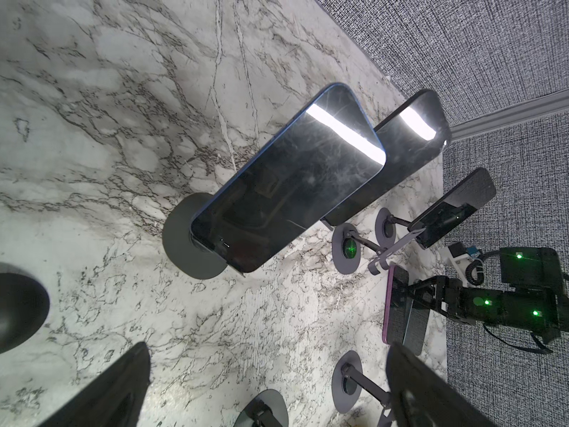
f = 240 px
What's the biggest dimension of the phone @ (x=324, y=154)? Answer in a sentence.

A ruler laid along the phone @ (x=324, y=154) would read about 14.0 centimeters.

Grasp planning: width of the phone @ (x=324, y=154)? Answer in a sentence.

To fit around the phone @ (x=324, y=154), the fingers should spread 6.8 centimeters.

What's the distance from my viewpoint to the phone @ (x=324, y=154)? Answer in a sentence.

Measured from the camera, the phone @ (x=324, y=154) is 16.0 centimeters away.

